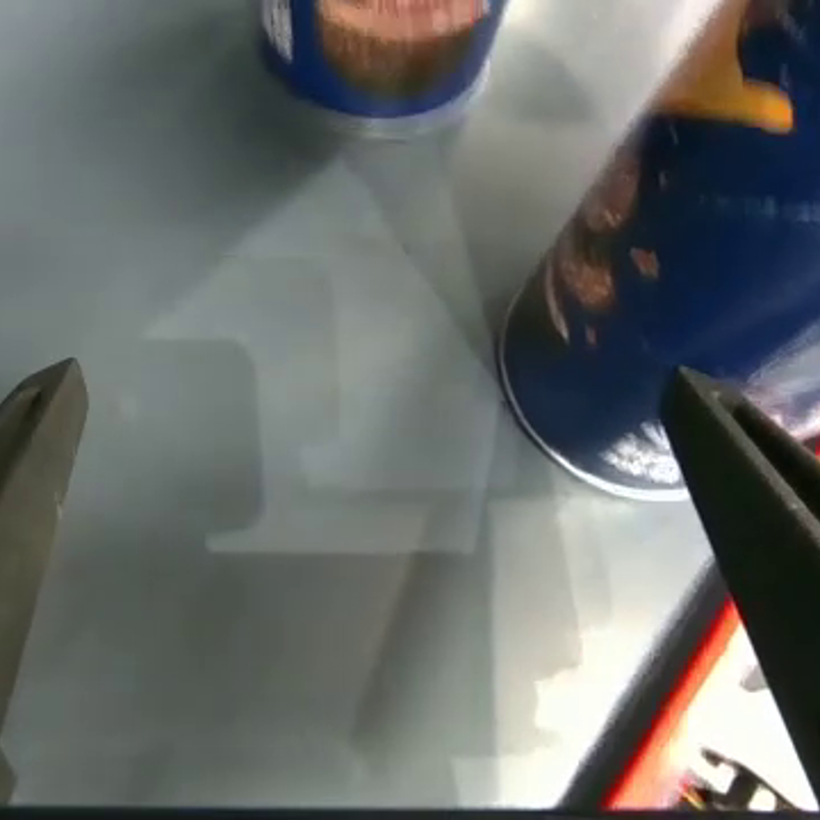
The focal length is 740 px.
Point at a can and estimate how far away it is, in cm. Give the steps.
Pixel: (376, 60)
Edges: (269, 68), (484, 68)
Size in the image = 484 - 269 = 215 px
Real size ≈ 5.8 cm
Distance from the camera = focal length * real size / size in the image = 740 * 5.8 / 215 = 20.0 cm
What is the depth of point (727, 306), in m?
0.11
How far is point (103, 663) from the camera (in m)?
0.15
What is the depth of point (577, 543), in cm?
16.7
